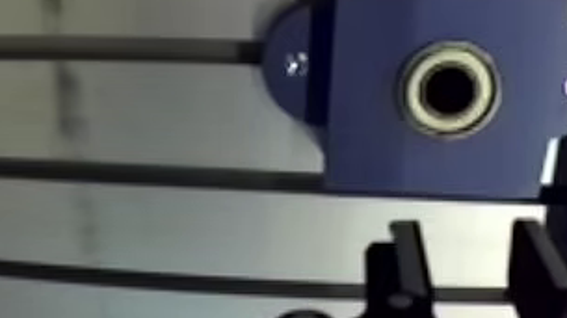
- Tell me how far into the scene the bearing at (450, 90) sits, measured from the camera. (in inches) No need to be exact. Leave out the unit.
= 9
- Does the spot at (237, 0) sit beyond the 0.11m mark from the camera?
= yes
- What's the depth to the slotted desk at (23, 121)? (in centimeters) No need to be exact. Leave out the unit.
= 26
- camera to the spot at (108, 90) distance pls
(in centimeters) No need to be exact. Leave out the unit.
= 25
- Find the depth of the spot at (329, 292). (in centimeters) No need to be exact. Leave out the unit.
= 29
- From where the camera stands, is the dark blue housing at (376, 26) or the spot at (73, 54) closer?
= dark blue housing at (376, 26)
